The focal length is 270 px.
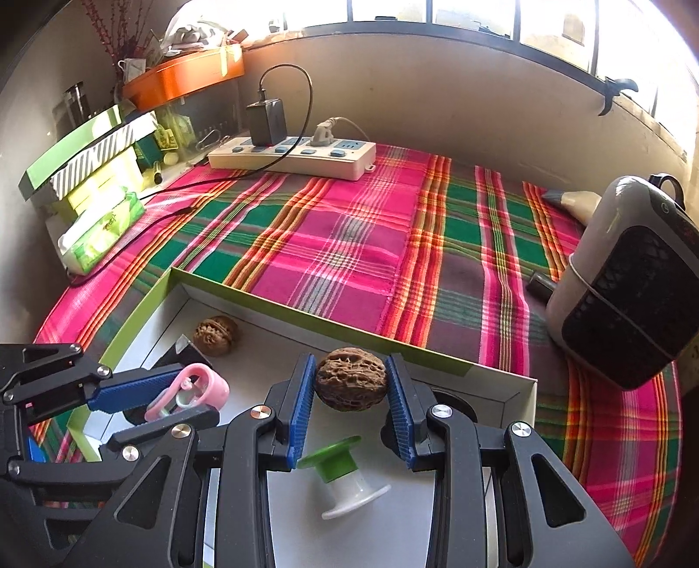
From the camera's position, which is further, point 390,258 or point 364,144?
point 364,144

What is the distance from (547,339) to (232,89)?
0.648m

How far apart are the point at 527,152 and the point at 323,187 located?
34.5 cm

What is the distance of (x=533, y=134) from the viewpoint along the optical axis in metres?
0.297

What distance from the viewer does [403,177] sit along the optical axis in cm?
30.0

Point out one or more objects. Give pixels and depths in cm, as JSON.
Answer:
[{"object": "tray", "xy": [503, 380], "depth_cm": 11.6}, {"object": "power strip", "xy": [306, 157], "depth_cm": 29.2}]

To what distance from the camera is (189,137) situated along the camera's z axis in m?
0.387

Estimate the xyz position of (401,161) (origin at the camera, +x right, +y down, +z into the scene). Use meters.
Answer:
(0.074, -0.180, 0.332)

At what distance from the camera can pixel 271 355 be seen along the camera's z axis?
6.20 inches

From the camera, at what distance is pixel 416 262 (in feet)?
0.676

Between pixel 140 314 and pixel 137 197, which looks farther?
pixel 137 197

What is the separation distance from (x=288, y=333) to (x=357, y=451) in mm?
79

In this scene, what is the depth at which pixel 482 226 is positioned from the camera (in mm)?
239

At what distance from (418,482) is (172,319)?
0.198 m

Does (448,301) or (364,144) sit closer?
(448,301)

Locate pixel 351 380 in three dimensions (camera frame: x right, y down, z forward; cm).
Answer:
(0.2, 3.4, 10.1)

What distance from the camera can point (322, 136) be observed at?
30.6 cm

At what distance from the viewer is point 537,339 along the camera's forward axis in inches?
6.13
